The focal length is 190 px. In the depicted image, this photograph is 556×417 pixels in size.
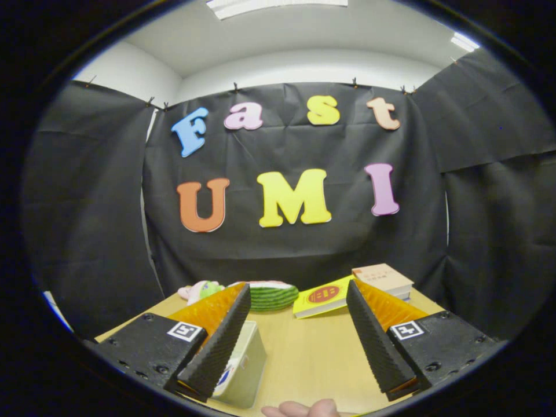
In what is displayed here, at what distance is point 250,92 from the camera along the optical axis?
1070mm

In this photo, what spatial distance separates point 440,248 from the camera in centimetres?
81.2

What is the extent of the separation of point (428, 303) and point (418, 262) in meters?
0.468

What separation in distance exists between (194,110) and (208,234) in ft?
3.277

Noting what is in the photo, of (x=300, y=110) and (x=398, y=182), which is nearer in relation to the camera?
(x=398, y=182)

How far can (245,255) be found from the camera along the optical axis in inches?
36.96

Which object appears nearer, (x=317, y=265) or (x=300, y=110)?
(x=317, y=265)

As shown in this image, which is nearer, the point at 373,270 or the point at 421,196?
the point at 373,270

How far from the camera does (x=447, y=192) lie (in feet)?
2.644

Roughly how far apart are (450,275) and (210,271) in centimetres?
143.4

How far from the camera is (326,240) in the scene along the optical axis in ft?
2.981

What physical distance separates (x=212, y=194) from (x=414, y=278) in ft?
4.271

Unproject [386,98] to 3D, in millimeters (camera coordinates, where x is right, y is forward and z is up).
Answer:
(729, 956, 914)

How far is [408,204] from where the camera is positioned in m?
0.893

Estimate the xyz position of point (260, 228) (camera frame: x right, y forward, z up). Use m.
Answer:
(-0.088, 0.955, -0.115)

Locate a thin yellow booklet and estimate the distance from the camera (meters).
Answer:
(322,296), 0.610 meters

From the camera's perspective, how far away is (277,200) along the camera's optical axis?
0.963 m

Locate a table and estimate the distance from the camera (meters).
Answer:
[310,353], 0.357 meters

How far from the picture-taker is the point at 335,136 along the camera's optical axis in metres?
0.972

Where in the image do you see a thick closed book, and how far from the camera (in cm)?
[385, 279], 57.0 cm
